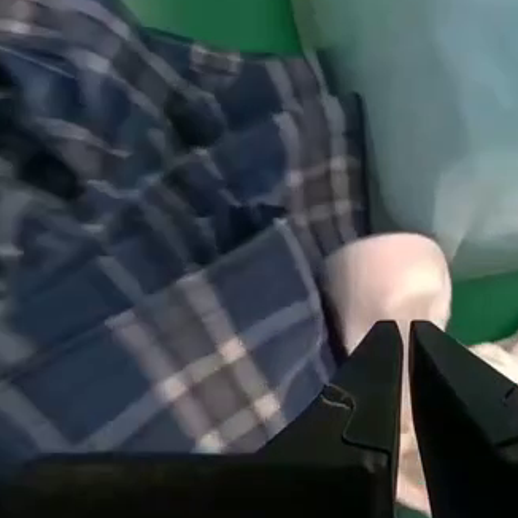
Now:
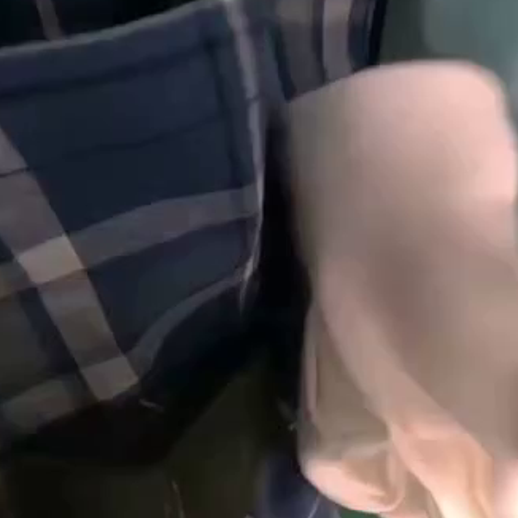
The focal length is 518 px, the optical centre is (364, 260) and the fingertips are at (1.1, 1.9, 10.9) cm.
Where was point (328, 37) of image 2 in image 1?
[340, 221]
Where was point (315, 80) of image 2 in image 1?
[336, 243]
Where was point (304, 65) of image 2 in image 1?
[330, 238]
